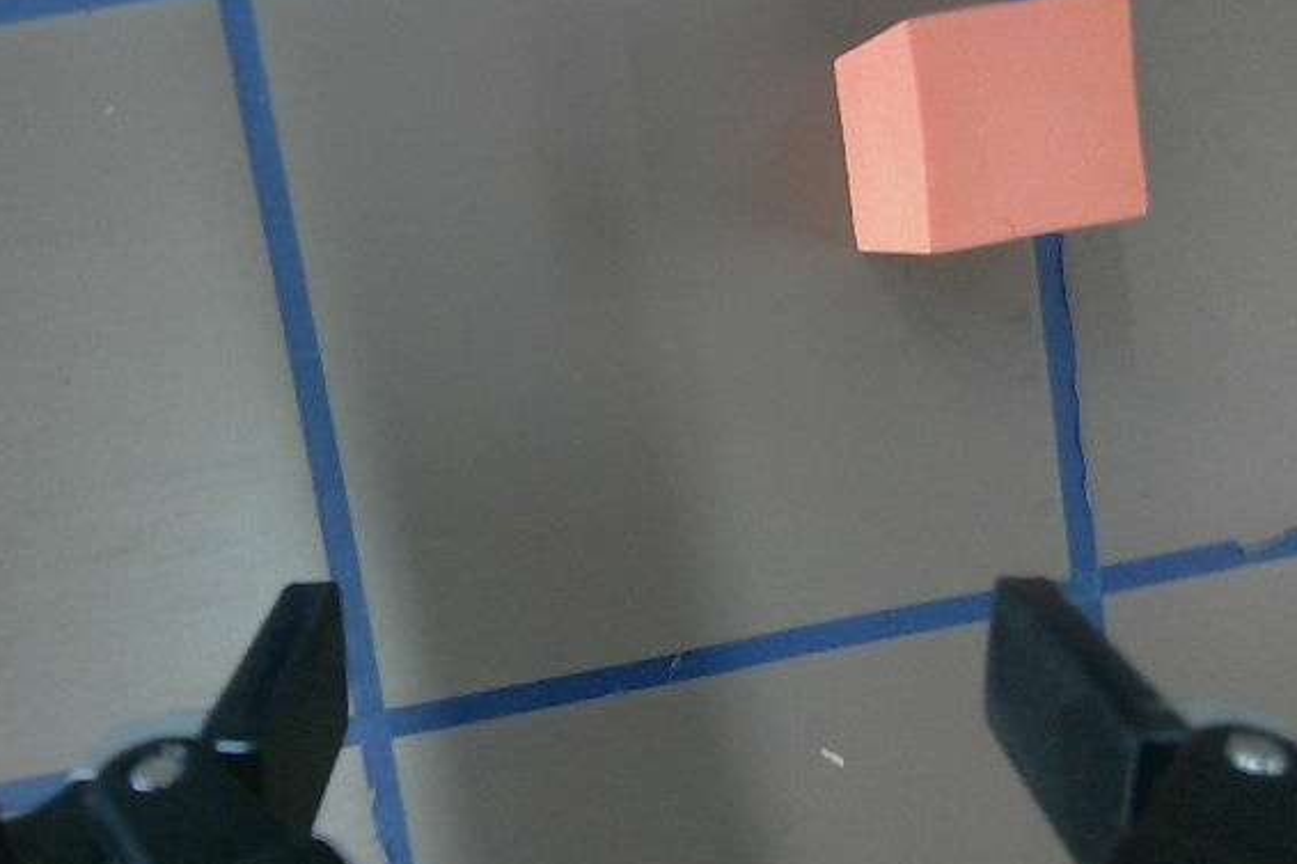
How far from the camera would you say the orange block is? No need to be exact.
The camera's distance to the orange block comes out to 28 cm.
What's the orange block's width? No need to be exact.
Measured across, the orange block comes to 8 cm.
